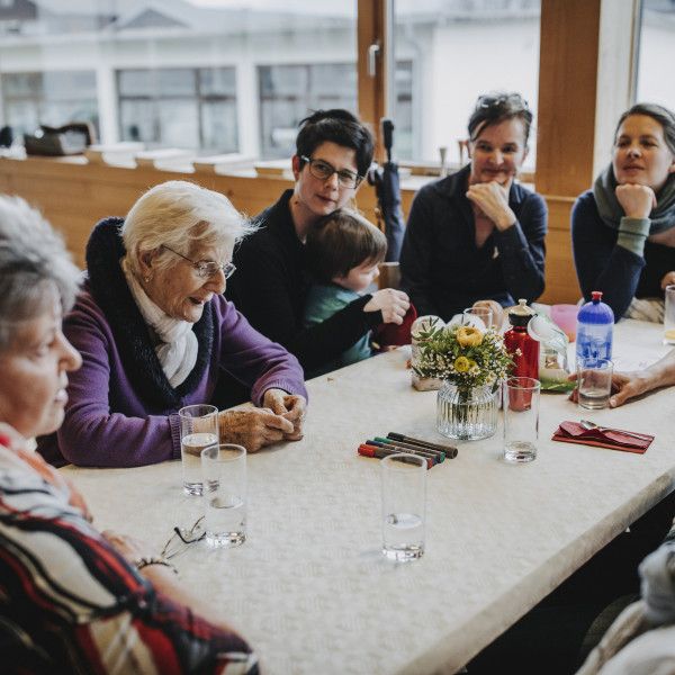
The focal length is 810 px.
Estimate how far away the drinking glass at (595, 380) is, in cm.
184.5
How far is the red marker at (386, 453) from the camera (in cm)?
158.2
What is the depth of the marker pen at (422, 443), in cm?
160.1
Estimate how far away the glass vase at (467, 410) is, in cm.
166.3
